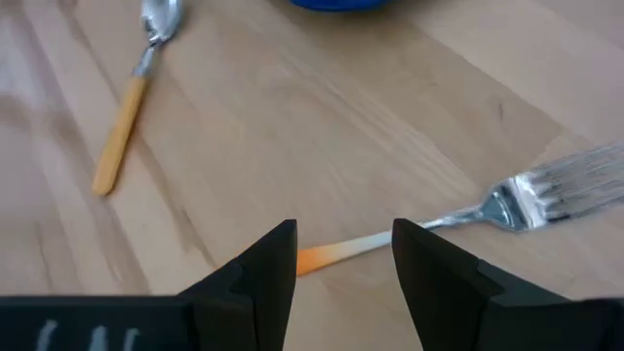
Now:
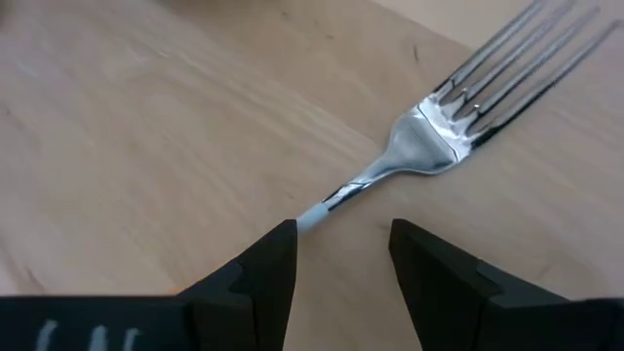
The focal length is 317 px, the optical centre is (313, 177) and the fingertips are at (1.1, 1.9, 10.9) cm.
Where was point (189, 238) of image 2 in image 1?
[307, 213]
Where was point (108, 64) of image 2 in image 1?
[261, 73]
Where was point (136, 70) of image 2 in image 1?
[283, 81]
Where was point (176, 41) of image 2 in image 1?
[315, 65]
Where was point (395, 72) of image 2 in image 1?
[484, 124]
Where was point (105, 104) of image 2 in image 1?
[256, 101]
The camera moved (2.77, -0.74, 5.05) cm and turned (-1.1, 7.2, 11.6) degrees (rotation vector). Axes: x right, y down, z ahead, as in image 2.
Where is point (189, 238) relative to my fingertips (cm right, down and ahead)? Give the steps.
In image 1: (307, 213)
Lens distortion: small
Without the rotation = (307, 213) rotated by (1.1, -7.2, -11.6) degrees = (274, 212)
Disparity in x = 274 - 189 = 85 px
Pixels from centre = 274 - 313 = -39 px
Depth = (focal length * move right - pixels from centre * move ahead) / disparity = (317 * 2.77 - (-39) * 5.05) / 85 = (878.09 - (-196.95)) / 85 = 1075.04 / 85 = 12.6 cm
Right of the camera = (x - centre x) * depth / focal length = (189 - 313) * 12.6 / 317 = -4.9 cm
Down from the camera = (y - centre y) * depth / focal length = (238 - 177) * 12.6 / 317 = 2.4 cm
Offset = (right, down, depth) - fingertips = (-4.9, 2.4, 12.6) - (1.1, 1.9, 10.9) = (-6.0, 0.5, 1.7) cm
Would the fingertips close on that exact spot? no
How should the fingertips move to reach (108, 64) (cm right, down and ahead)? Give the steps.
In image 1: (261, 73)
Lens distortion: small
Without the rotation = (261, 73) rotated by (1.1, -7.2, -11.6) degrees = (197, 80)
Disparity in x = 197 - 108 = 89 px
Pixels from centre = 197 - 313 = -116 px
Depth = (focal length * move right - pixels from centre * move ahead) / disparity = (317 * 2.77 - (-116) * 5.05) / 89 = (878.09 - (-585.8)) / 89 = 1463.89 / 89 = 16.4 cm
Right of the camera = (x - centre x) * depth / focal length = (108 - 313) * 16.4 / 317 = -10.6 cm
Down from the camera = (y - centre y) * depth / focal length = (64 - 177) * 16.4 / 317 = -5.8 cm
Offset = (right, down, depth) - fingertips = (-10.6, -5.8, 16.4) - (1.1, 1.9, 10.9) = (-11.7, -7.7, 5.5) cm
Would the fingertips close on that exact spot? no
